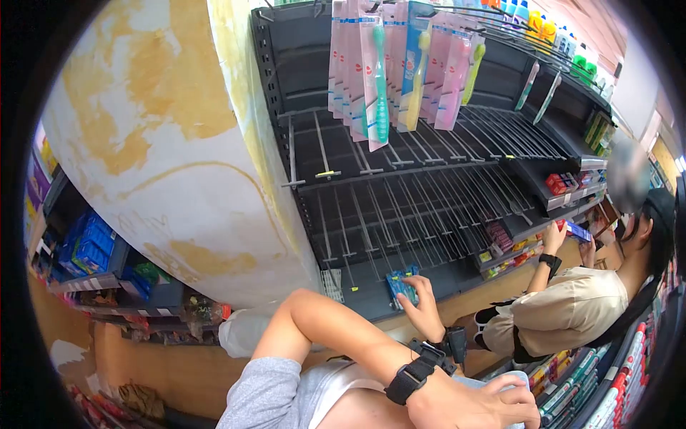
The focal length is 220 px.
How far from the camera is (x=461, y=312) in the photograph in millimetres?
1386

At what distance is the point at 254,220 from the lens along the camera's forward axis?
447mm

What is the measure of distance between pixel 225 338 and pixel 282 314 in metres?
0.77

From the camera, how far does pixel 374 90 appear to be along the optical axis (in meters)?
0.24

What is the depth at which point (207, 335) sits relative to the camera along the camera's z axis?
3.420 feet

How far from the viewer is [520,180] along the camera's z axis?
738 millimetres

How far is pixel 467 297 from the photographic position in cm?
140.4

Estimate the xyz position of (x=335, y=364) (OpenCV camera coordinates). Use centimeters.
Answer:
(-3.0, 19.6, 26.6)

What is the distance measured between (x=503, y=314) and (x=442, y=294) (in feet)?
3.11

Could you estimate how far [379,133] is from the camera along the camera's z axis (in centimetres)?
30.0

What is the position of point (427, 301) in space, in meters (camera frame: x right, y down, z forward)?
(0.135, 0.146, 0.392)

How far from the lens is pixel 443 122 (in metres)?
0.35

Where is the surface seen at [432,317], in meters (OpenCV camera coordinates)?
(0.142, 0.173, 0.374)

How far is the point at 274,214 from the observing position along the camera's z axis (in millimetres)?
463

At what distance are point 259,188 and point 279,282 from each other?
484 millimetres

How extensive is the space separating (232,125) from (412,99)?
0.901 feet
